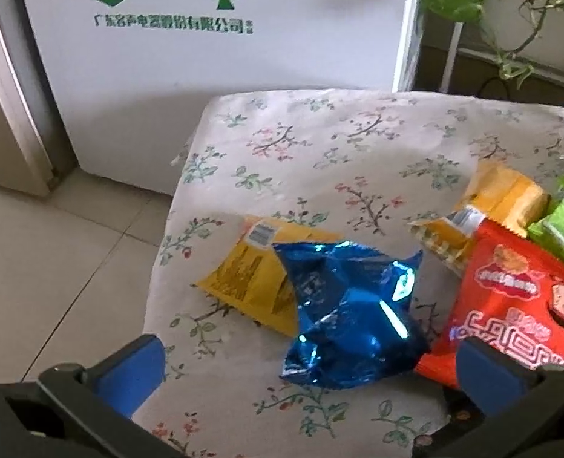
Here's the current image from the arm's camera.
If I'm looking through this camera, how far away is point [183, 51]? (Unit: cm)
around 47.5cm

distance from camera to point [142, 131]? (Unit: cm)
around 60.3cm

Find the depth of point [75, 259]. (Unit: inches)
around 25.6in

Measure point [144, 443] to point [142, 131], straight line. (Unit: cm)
around 58.8cm

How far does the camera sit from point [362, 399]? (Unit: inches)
around 9.0in

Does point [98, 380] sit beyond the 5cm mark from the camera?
yes

